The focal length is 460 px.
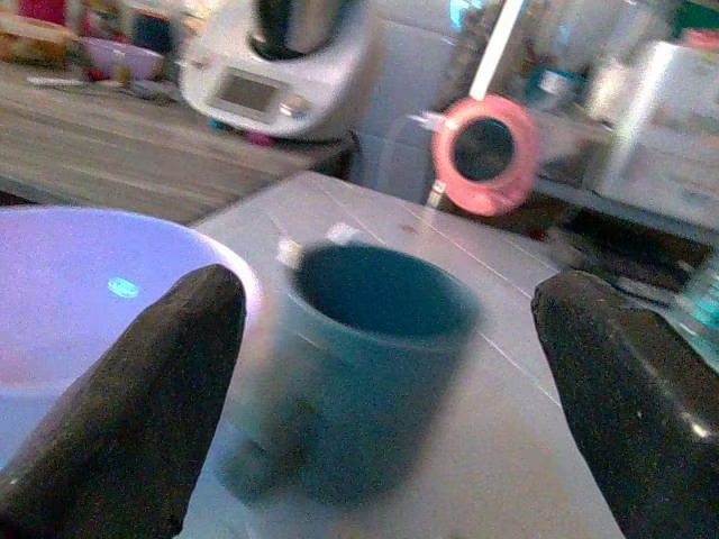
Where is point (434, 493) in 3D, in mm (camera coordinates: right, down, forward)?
(31, 96, 191)

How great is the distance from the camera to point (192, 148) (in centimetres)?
65.0

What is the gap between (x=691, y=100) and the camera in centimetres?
56.6

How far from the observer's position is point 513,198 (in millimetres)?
612

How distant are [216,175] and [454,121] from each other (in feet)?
1.050

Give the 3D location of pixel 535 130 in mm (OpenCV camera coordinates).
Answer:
(229, -174, 593)

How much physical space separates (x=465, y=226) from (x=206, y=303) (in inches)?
22.41

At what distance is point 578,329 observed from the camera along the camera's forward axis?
3.14 inches

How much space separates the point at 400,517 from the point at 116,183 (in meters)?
0.423

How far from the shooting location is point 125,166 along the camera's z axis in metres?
0.508

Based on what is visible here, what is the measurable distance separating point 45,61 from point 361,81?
0.651m

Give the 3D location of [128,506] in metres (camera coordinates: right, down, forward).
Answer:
(-0.031, 0.032, 0.060)

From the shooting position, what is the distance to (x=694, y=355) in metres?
0.066

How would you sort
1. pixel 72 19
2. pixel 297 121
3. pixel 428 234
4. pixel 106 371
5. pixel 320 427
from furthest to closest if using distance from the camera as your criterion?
pixel 72 19
pixel 297 121
pixel 428 234
pixel 320 427
pixel 106 371

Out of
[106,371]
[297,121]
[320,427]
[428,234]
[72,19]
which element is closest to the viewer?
[106,371]

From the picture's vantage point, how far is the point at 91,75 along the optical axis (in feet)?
2.957

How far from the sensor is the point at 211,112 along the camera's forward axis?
0.748 m

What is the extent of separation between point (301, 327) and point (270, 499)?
0.068 m

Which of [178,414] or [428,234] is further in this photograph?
[428,234]

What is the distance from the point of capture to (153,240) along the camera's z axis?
0.782 ft

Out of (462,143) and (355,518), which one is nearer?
(355,518)

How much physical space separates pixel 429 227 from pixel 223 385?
51.1 centimetres
